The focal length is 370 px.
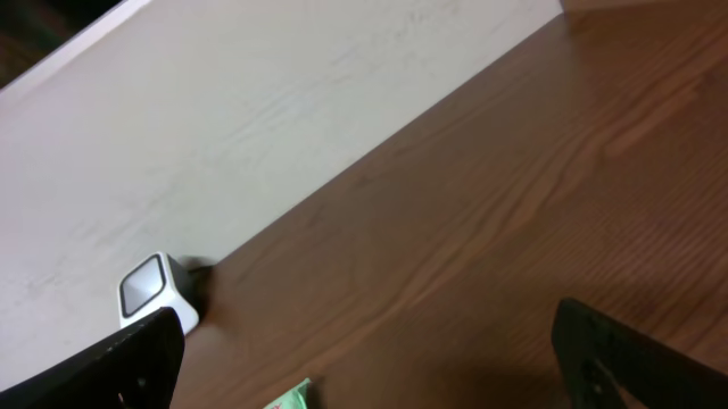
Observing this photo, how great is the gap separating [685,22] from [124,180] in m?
0.75

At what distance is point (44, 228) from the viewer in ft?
1.79

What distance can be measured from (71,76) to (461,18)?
22.47 inches

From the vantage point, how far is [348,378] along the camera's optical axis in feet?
0.99

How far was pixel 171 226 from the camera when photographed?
591mm

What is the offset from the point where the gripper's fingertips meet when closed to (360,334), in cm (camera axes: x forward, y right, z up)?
(23.5, 0.0, -8.3)

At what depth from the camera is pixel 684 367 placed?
0.06 metres

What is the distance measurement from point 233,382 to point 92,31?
1.588 ft

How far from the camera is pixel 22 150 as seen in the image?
19.82 inches

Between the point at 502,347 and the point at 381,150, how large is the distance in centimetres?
40.1

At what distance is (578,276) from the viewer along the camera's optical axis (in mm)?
255

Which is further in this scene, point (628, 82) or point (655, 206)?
point (628, 82)

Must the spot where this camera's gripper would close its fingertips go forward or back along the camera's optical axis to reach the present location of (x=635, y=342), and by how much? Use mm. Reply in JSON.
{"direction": "back", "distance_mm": 24}

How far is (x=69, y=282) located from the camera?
1.911ft

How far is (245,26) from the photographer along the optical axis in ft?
1.69

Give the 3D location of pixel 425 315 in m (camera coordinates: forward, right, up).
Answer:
(0.305, 0.054, -0.093)

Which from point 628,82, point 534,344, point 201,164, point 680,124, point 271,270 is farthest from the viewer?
point 201,164

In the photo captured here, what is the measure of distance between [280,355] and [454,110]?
16.35 inches

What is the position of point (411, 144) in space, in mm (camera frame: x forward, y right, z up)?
(554, 76, 87)

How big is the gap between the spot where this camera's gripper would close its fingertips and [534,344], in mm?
191

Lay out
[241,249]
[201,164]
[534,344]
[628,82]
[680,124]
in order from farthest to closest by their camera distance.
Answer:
[241,249], [201,164], [628,82], [680,124], [534,344]

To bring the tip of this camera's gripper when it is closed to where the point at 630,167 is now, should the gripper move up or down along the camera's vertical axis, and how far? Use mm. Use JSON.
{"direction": "up", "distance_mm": 64}

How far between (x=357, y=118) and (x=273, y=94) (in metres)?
0.14

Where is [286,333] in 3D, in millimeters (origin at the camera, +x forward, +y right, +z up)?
(387, -78, -137)

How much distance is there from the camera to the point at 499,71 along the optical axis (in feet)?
1.91

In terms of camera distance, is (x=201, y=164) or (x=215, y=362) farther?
(x=201, y=164)

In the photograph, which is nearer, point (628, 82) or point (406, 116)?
point (628, 82)
